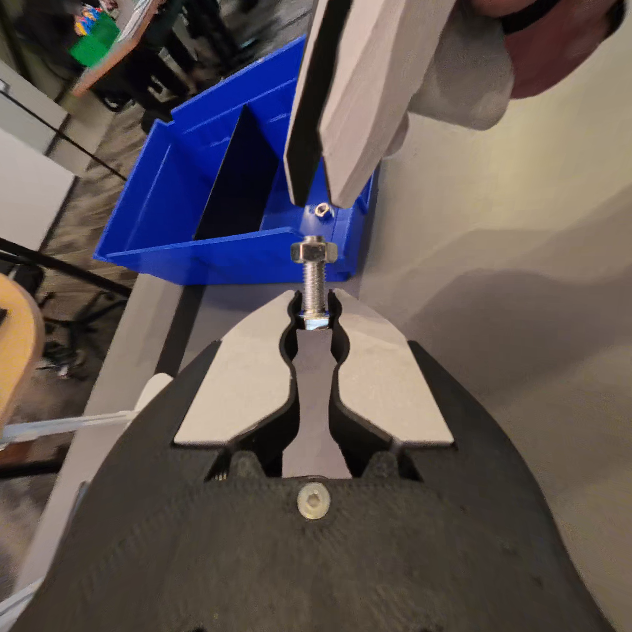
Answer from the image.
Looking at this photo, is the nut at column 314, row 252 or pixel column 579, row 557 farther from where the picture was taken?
pixel column 579, row 557
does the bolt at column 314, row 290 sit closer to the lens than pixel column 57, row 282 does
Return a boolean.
True
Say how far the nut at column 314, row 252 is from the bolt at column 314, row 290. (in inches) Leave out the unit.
0.6
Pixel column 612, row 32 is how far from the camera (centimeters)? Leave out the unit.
9.9
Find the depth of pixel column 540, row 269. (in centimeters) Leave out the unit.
18.5
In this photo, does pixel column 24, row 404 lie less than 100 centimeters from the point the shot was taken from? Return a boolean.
False
